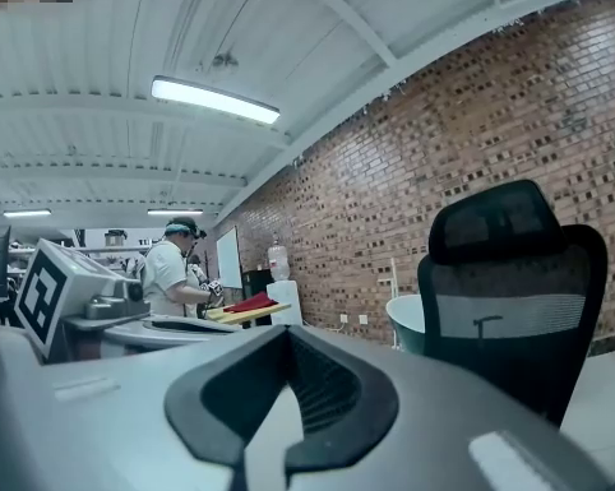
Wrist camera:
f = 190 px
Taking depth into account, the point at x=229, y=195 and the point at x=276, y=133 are 2.4 m apart.
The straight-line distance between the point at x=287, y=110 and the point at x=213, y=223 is 3.9 m.
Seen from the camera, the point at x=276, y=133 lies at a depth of 2.4 m.
